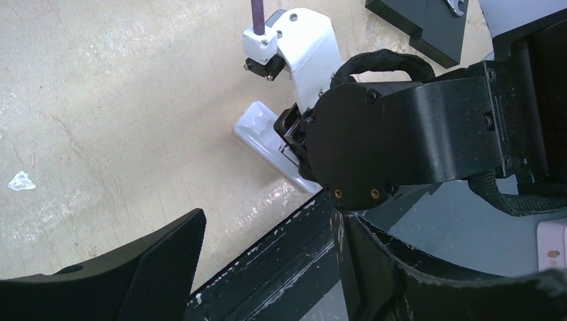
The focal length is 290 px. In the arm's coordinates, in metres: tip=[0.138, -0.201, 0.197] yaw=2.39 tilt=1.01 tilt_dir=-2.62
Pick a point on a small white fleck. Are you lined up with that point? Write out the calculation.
Small white fleck: pixel (20, 183)
Spot straight below the gripper: (207, 200)
Error right in the image: about -0.161 m
Error up in the image: about 0.016 m
Image right, in the arm's axes = (cos(yaw), sin(yaw)) = (cos(2.39), sin(2.39)) = (-0.731, 0.683)
Image up, in the arm's axes = (-sin(yaw), cos(yaw)) = (-0.683, -0.731)
Move = error right * image right + error up * image up = -0.161 * (-0.731, 0.683) + 0.016 * (-0.683, -0.731) = (0.107, -0.122) m
New position = tip + move = (0.138, -0.201) + (0.107, -0.122) = (0.245, -0.323) m
Distance to move = sqrt(0.107^2 + (-0.122)^2) = 0.162 m
Lined up (within 0.02 m)? 0.162 >= 0.02, so no
